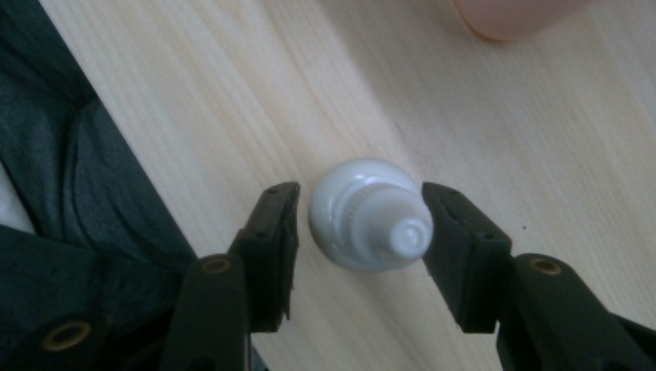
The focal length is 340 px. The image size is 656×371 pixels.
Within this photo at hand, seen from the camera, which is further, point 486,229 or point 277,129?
point 277,129

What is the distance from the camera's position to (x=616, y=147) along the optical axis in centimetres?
14.6

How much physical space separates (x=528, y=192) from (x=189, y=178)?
5.56 inches

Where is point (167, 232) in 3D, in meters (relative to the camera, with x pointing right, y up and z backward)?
(-0.110, -0.033, -0.230)

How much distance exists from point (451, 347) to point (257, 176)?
109mm

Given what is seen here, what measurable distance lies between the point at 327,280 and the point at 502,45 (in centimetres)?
12.3

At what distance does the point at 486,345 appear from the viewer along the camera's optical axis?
14.3cm

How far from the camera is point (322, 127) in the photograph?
0.137 metres

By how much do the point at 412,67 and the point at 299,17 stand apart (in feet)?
0.164

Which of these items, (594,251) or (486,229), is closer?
(486,229)

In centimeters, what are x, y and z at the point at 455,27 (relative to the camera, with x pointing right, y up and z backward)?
(5.3, 6.6, -13.9)

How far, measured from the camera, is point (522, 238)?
0.472 feet

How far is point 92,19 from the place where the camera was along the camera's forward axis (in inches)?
5.09

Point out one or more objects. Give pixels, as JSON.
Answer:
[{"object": "small white bottle", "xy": [370, 214]}]

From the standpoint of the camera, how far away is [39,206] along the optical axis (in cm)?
22.4

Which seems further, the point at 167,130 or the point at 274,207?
the point at 167,130

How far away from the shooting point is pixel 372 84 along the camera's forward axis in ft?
0.451

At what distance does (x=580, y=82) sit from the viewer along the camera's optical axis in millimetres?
144
